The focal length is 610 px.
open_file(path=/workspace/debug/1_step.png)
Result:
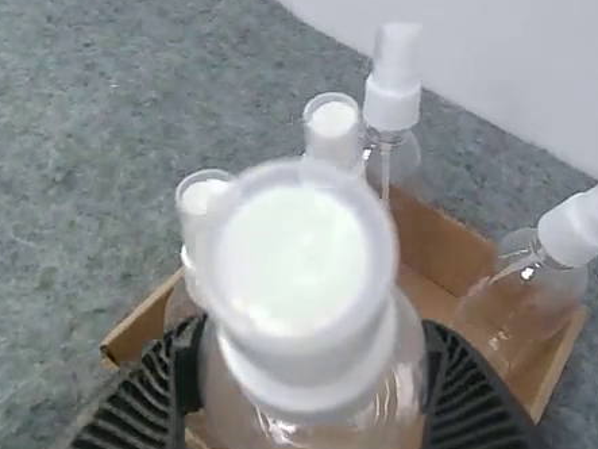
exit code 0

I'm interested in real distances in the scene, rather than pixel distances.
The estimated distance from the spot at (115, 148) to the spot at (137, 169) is 2 cm.
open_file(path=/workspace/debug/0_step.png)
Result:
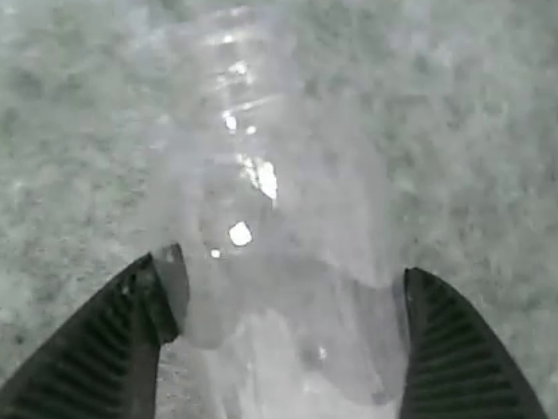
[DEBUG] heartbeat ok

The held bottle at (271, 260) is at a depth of 14 cm.
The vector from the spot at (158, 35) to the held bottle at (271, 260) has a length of 6 cm.
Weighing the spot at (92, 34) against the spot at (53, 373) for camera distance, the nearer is the spot at (53, 373).
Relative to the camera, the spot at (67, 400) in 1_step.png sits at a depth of 28 cm.
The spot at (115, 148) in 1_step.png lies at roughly 37 cm from the camera.
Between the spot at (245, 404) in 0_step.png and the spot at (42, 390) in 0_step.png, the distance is 7 cm.
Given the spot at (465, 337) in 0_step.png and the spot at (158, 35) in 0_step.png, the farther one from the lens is the spot at (158, 35) in 0_step.png.
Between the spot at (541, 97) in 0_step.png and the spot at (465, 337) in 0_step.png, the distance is 7 cm.
